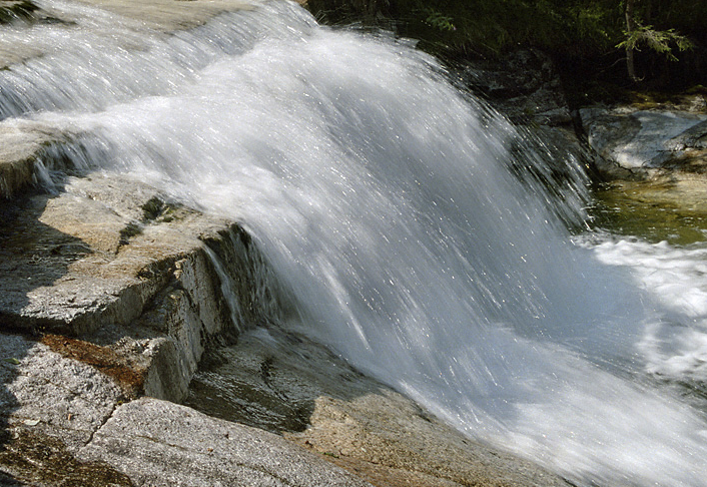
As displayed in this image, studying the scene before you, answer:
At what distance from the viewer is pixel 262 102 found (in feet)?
20.5

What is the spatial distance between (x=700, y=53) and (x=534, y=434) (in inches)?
364

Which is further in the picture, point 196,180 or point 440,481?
point 196,180

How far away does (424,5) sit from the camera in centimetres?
1168

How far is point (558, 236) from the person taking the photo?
8292 millimetres

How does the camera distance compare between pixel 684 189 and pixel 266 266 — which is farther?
pixel 684 189

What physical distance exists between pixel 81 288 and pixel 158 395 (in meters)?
0.53

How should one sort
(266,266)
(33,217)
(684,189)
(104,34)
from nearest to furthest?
(33,217), (266,266), (104,34), (684,189)

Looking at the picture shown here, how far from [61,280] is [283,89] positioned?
3.87 meters

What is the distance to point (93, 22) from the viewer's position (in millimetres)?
6892

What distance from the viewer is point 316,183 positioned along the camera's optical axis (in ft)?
18.0

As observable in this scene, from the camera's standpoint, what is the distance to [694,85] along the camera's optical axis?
11574mm

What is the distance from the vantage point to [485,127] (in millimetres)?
8607

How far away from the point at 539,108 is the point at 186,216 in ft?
23.8

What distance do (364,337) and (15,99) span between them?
2.70 m

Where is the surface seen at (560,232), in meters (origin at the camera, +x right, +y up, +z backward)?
(2.10, 0.11, -8.42)

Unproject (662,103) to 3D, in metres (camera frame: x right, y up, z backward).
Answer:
(4.10, 1.86, -11.06)

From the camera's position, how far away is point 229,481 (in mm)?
2278

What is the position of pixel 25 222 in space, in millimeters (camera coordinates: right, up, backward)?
(-1507, 94, -3695)

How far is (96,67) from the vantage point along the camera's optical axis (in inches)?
237

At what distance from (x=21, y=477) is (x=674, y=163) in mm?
9264

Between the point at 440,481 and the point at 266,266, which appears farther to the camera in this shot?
the point at 266,266

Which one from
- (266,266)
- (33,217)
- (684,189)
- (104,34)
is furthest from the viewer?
(684,189)
